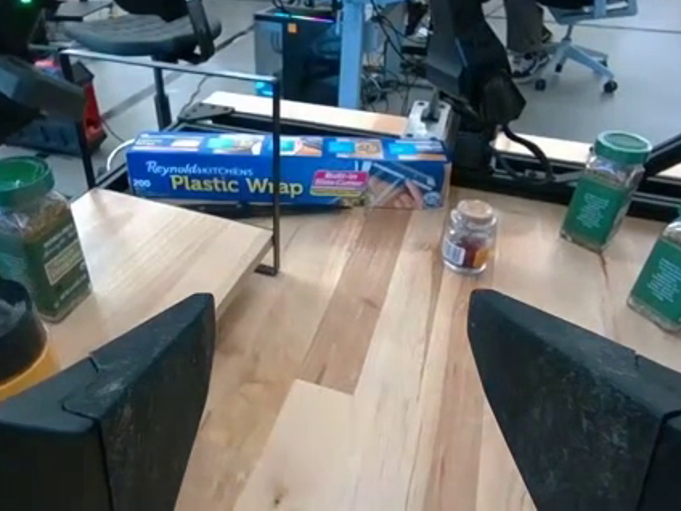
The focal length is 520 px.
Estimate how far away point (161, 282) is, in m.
0.398
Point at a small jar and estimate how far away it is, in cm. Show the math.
Location: (612, 175)
Edges: (581, 246), (629, 134)
Apparent size = sqrt((629 - 581)^2 + (246 - 134)^2) = 122 px
Actual size: about 11.3 cm
Distance from the camera = focal length * actual size / apparent size = 520 * 11.3 / 122 = 48.2 cm
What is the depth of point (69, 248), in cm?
35.4
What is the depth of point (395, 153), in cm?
55.0
